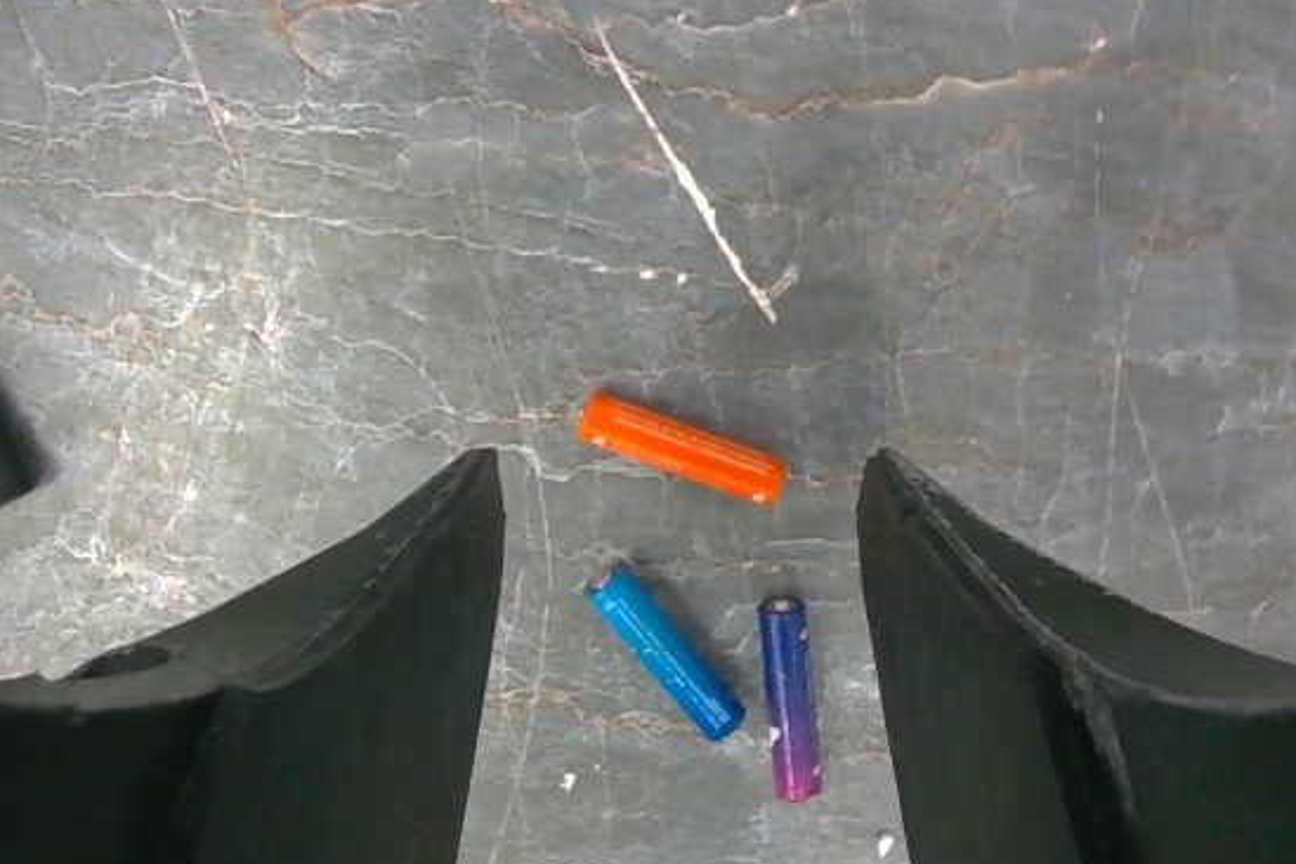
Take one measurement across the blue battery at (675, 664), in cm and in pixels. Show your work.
Real size ≈ 4.3 cm
Edges: (602, 575), (731, 731)
Size in pixels = √((731 - 602)² + (731 - 575)²) = 202 px
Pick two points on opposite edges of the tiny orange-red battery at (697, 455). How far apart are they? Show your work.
Real size ≈ 4.2 cm
Edges: (586, 413), (782, 488)
Size in pixels = √((782 - 586)² + (488 - 413)²) = 210 px
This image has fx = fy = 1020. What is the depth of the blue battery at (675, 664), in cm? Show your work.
Depth = focal length · real size / size in pixels = 1020 · 4.3 / 202 = 21.7 cm
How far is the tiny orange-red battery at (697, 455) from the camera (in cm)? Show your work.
Depth = focal length · real size / size in pixels = 1020 · 4.2 / 210 = 20.4 cm
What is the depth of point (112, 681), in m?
0.067
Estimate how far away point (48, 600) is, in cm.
21.1
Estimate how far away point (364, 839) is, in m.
0.085
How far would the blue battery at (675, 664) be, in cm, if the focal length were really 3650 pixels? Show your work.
Depth = focal length · real size / size in pixels = 3650 · 4.3 / 202 = 77.7 cm
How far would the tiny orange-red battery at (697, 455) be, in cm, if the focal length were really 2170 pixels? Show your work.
Depth = focal length · real size / size in pixels = 2170 · 4.2 / 210 = 43.4 cm
